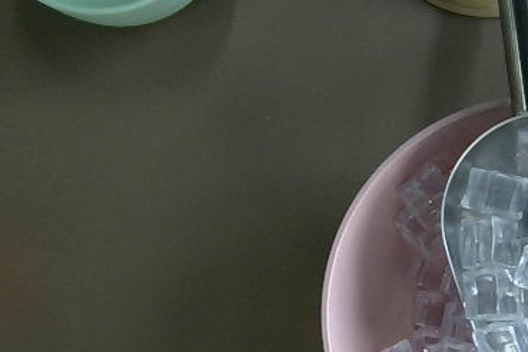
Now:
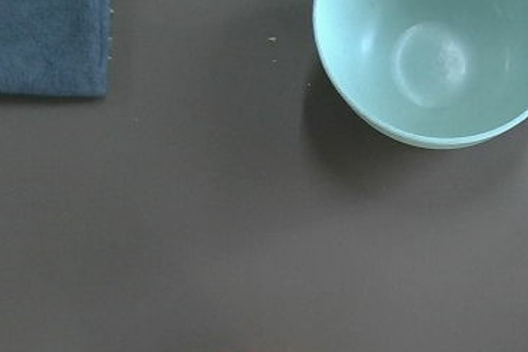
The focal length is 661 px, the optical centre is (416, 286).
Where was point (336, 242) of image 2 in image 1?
[38, 122]
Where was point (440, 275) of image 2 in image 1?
[131, 156]
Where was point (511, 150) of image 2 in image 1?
[211, 40]
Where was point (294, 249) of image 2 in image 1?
out of view
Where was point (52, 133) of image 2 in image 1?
out of view
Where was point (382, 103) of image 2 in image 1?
out of view
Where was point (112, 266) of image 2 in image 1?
out of view
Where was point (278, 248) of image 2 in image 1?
out of view
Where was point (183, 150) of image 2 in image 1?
out of view
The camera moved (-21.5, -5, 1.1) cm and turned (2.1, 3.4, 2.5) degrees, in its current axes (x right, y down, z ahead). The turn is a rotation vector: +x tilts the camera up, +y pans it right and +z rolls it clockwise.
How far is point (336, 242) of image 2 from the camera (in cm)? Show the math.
Same point in image 1: (38, 122)
Lens distortion: small
Corrected for the turn = (38, 122) rotated by (-2.1, -3.4, -2.5) degrees = (-19, 160)
Shift in x = -19 − 336 = -355 px
Pixels from centre = -19 − 416 = -435 px
Depth = (focal length × move right − pixels from centre × move ahead) ÷ shift = (661 × (-21.5) − (-435) × 1.1) ÷ (-355) = (-14211.5 − (-478.5)) ÷ (-355) = -13733 ÷ (-355) = 38.7 cm
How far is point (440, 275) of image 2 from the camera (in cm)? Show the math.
Same point in image 1: (131, 156)
Lens distortion: small
Corrected for the turn = (131, 156) rotated by (-2.1, -3.4, -2.5) degrees = (80, 191)
Shift in x = 80 − 440 = -360 px
Pixels from centre = 80 − 416 = -336 px
Depth = (focal length × move right − pixels from centre × move ahead) ÷ shift = (661 × (-21.5) − (-336) × 1.1) ÷ (-360) = (-14211.5 − (-369.6)) ÷ (-360) = -13841.9 ÷ (-360) = 38.4 cm
